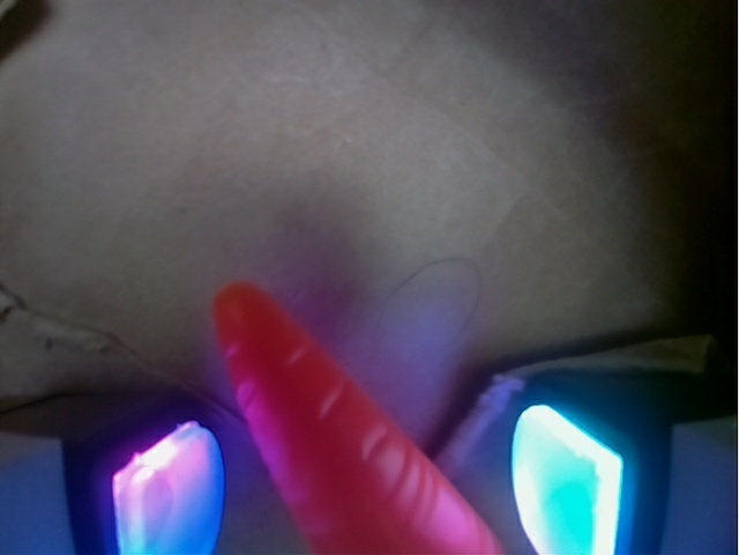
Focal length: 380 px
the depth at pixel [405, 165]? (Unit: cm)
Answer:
6.1 centimetres
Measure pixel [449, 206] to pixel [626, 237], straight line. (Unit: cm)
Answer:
3.6 centimetres
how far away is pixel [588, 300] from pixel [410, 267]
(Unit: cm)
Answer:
3.6 centimetres
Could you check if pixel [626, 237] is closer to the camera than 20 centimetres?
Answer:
Yep
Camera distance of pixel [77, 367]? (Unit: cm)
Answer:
6.1 centimetres
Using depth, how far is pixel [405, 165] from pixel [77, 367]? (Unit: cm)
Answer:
6.3 centimetres
